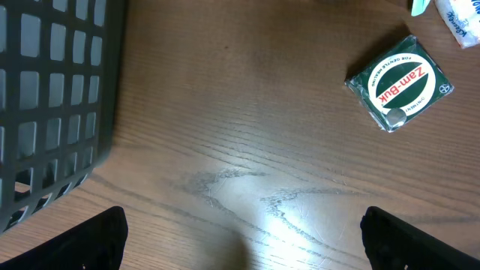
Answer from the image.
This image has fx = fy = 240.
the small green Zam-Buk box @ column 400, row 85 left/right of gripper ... right
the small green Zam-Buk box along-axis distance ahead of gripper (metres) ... 0.142
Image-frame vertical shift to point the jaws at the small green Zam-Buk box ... up
